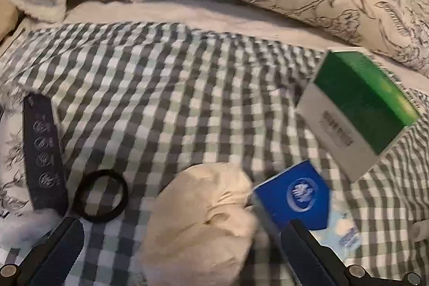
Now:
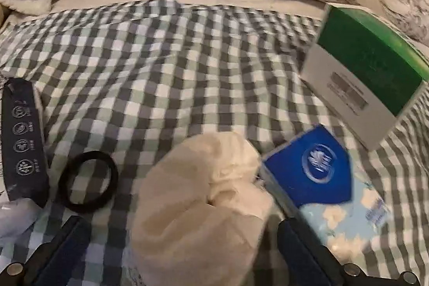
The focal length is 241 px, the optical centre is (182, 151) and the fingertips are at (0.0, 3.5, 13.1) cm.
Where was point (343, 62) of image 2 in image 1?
[335, 102]
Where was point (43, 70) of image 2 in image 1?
[59, 84]
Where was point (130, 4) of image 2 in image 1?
[143, 25]
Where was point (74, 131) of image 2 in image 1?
[90, 149]
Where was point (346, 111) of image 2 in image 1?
[334, 145]
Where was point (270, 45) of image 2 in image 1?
[271, 77]
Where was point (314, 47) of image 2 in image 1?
[310, 85]
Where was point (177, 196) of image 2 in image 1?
[180, 216]
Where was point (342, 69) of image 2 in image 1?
[333, 109]
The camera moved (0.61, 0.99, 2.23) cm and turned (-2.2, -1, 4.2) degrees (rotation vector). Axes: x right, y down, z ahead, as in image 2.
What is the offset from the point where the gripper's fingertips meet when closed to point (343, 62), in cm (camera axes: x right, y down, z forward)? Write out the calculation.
Same point in image 1: (335, 102)
Lens distortion: too large to triangulate
Depth by eye ≈ 13.6 cm
Right of the camera ≈ 11.6 cm
Down from the camera ≈ -6.4 cm
From the fingertips = (right, down, depth) − fingertips = (11.6, -6.4, 13.6) − (0.0, 3.5, 13.1) = (11.6, -9.9, 0.5) cm
Between the fingers? no
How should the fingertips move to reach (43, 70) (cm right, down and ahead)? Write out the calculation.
Same point in image 1: (59, 84)
Lens distortion: too large to triangulate
Depth by eye ≈ 18.4 cm
Right of the camera ≈ -12.7 cm
Down from the camera ≈ -7.4 cm
From the fingertips = (right, down, depth) − fingertips = (-12.7, -7.4, 18.4) − (0.0, 3.5, 13.1) = (-12.7, -10.9, 5.3) cm
Between the fingers? no
